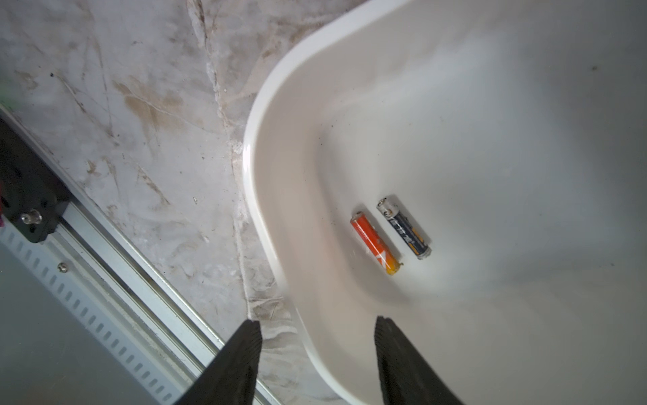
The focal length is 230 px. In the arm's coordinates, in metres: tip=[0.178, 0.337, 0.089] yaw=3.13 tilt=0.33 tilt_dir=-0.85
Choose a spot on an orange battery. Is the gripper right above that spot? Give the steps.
Orange battery: at (378, 248)
Where the gripper would land: (341, 258)
Offset right in the picture: about 0.024 m
Offset up in the picture: about 0.010 m
Picture right, in the arm's axes = (cos(yaw), sin(yaw)) = (cos(3.13), sin(3.13)) = (-1.000, 0.012)
Picture up, in the arm's axes = (-sin(yaw), cos(yaw)) = (-0.012, -1.000)
Move = offset right * picture right + offset up * picture up = 0.024 * (-1.000, 0.012) + 0.010 * (-0.012, -1.000) = (-0.024, -0.010) m
New position = tip + move = (0.178, 0.337) + (-0.024, -0.010) = (0.154, 0.327) m
Length of the move = sqrt((-0.024)^2 + (-0.010)^2) = 0.026 m
Lined up (within 0.02 m)? 0.026 >= 0.02, so no
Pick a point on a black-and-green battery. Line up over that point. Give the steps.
Black-and-green battery: at (387, 207)
Where the gripper would land: (341, 258)
Offset right in the picture: about 0.029 m
Offset up in the picture: about 0.035 m
Picture right, in the arm's axes = (cos(yaw), sin(yaw)) = (cos(3.13), sin(3.13)) = (-1.000, 0.012)
Picture up, in the arm's axes = (-sin(yaw), cos(yaw)) = (-0.012, -1.000)
Move = offset right * picture right + offset up * picture up = 0.029 * (-1.000, 0.012) + 0.035 * (-0.012, -1.000) = (-0.029, -0.035) m
New position = tip + move = (0.178, 0.337) + (-0.029, -0.035) = (0.149, 0.302) m
Length of the move = sqrt((-0.029)^2 + (-0.035)^2) = 0.045 m
Lined up before moving (within 0.02 m)? 0.045 >= 0.02, so no
